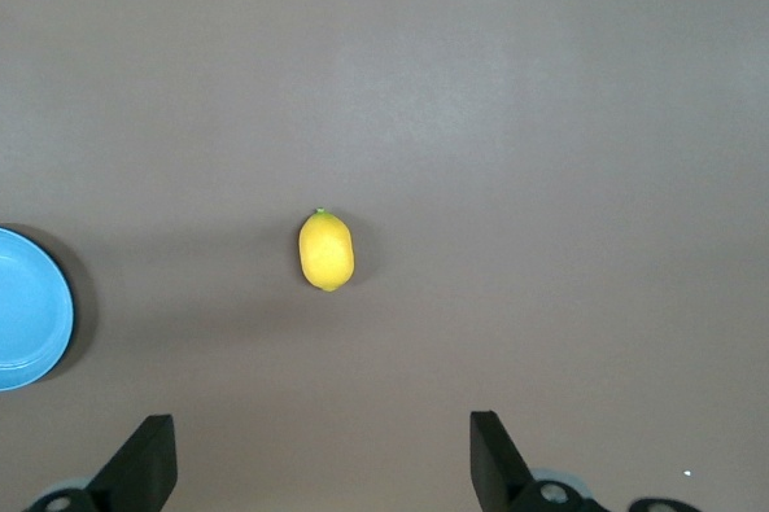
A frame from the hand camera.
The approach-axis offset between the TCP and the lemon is 15 inches.
